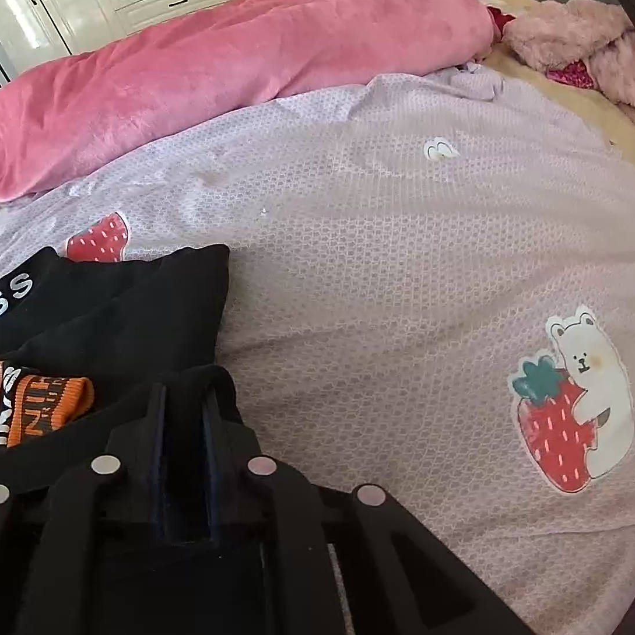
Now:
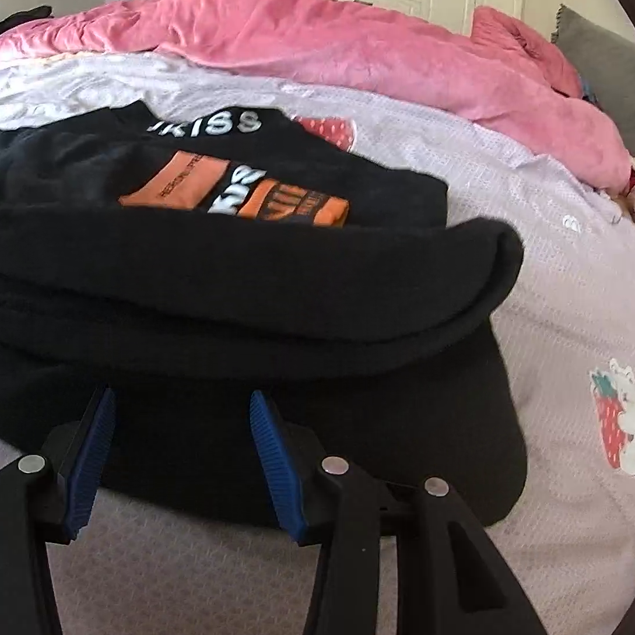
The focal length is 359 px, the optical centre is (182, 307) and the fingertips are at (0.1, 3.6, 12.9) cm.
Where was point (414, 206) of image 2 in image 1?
[174, 329]
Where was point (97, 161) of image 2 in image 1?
out of view
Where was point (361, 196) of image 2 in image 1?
[113, 346]
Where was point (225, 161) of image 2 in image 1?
[0, 362]
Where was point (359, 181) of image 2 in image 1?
[116, 320]
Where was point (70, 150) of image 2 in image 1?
out of view
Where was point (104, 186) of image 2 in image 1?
out of view
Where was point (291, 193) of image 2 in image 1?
[38, 391]
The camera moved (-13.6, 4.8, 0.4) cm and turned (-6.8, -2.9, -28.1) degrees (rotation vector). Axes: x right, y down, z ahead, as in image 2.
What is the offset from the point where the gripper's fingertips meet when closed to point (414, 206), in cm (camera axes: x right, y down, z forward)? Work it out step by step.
Match in image 1: (174, 329)
Lens distortion: too large to triangulate
Depth: about 17.7 cm
Right of the camera: about 14.0 cm
Down from the camera: about -6.1 cm
From the fingertips = (right, down, depth) - fingertips = (14.0, -6.1, 17.7) - (0.1, 3.6, 12.9) = (13.9, -9.7, 4.8) cm
Is that point where the fingertips would close? no
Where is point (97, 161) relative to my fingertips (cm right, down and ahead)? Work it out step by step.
Match in image 1: out of view, so can't triangulate
Depth: about 22.3 cm
Right of the camera: about -5.7 cm
Down from the camera: about -9.9 cm
From the fingertips = (right, down, depth) - fingertips = (-5.7, -9.9, 22.3) - (0.1, 3.6, 12.9) = (-5.8, -13.5, 9.4) cm
Is that point where the fingertips would close? no
